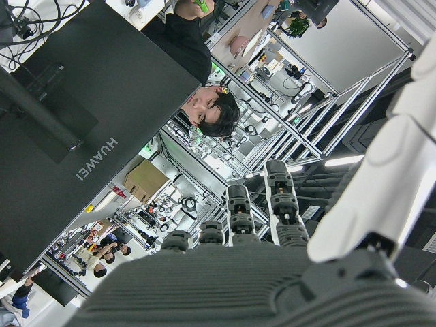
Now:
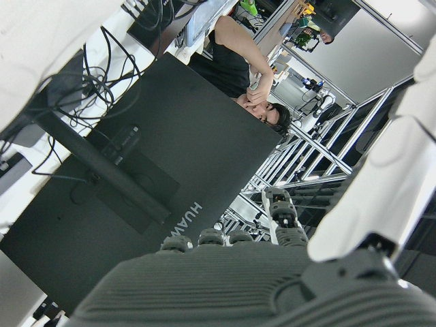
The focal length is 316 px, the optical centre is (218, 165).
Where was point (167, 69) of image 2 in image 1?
[98, 13]
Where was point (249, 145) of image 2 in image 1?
[168, 89]
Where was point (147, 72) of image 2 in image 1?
[79, 15]
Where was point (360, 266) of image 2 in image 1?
on the gripper
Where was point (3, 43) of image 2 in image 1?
out of view
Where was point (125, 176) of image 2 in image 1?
[39, 105]
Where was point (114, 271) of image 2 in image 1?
on the gripper
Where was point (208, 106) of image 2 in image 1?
[133, 50]
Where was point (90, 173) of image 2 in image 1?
[16, 106]
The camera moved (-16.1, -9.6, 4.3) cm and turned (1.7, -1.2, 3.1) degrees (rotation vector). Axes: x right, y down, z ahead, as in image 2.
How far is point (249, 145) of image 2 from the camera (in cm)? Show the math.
Same point in image 1: (168, 89)
Lens distortion: small
Without the rotation = (168, 89) rotated by (-1.7, 1.2, -3.1) degrees = (171, 102)
Shift in x = 171 - 249 = -78 px
Pixels from centre = 171 - 218 = -47 px
Depth = (focal length * move right - pixels from centre * move ahead) / shift = (316 * (-16.1) - (-47) * 4.3) / (-78) = (-5087.6 - (-202.1)) / (-78) = -4885.5 / (-78) = 62.6 cm
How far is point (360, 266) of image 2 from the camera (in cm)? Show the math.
Same point in image 1: it moves with the camera, so can't triangulate
Depth: about 7.4 cm
